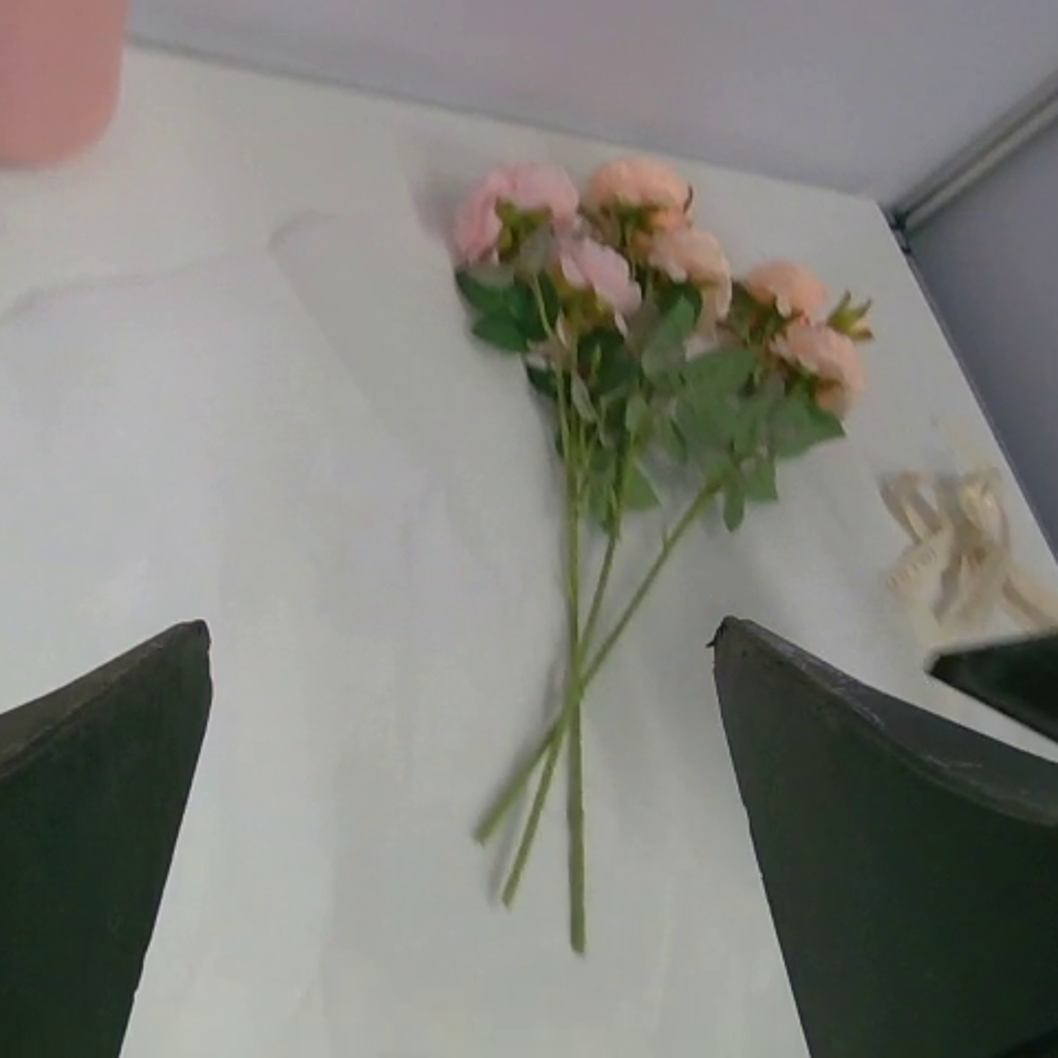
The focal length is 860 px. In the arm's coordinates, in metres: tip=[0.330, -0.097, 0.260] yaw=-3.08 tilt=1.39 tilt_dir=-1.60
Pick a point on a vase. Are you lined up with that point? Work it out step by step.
Vase: at (3, 82)
Going straight down, the gripper lands at: (205, 841)
Error right in the image ~ -0.143 m
Error up in the image ~ 0.303 m
Image right, in the arm's axes = (cos(yaw), sin(yaw)) = (cos(-3.08), sin(-3.08)) = (-0.998, -0.062)
Image up, in the arm's axes = (-sin(yaw), cos(yaw)) = (0.062, -0.998)
Move = error right * image right + error up * image up = -0.143 * (-0.998, -0.062) + 0.303 * (0.062, -0.998) = (0.161, -0.294) m
Goal = tip + move = (0.330, -0.097) + (0.161, -0.294) = (0.491, -0.391) m
Length of the move = sqrt(0.161**2 + (-0.294)**2) = 0.335 m
Lined up (within 0.02 m)? 0.335 >= 0.02, so no
